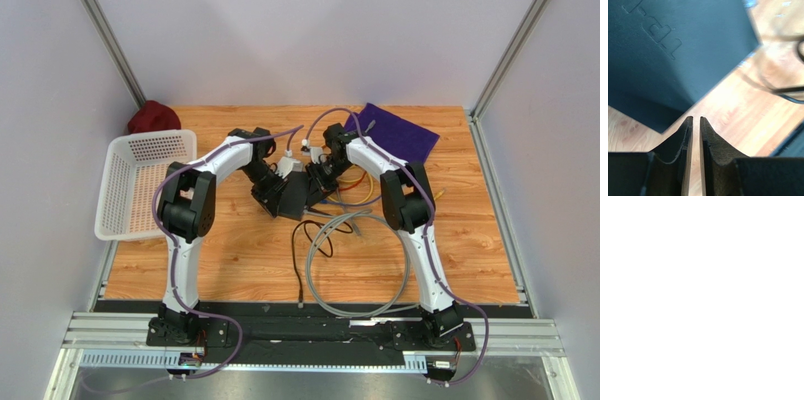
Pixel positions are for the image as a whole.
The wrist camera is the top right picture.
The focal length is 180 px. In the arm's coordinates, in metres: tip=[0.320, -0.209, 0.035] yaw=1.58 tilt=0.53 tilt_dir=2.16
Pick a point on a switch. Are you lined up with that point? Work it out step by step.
Switch: at (635, 53)
Where the gripper would land: (686, 108)
Gap right in the picture ≈ -0.039 m
Gap up in the picture ≈ 0.068 m
Picture right, in the arm's axes = (cos(yaw), sin(yaw)) = (cos(1.58), sin(1.58)) = (-0.009, 1.000)
Picture up, in the arm's axes = (-sin(yaw), cos(yaw)) = (-1.000, -0.009)
Move = gap right × picture right + gap up × picture up = -0.039 × (-0.009, 1.000) + 0.068 × (-1.000, -0.009) = (-0.068, -0.040) m
Goal = tip + move = (0.320, -0.209) + (-0.068, -0.040) = (0.252, -0.249) m
Distance to move = √((-0.068)² + (-0.040)²) = 0.079 m
Lined up (within 0.02 m)? 0.079 ≥ 0.02, so no
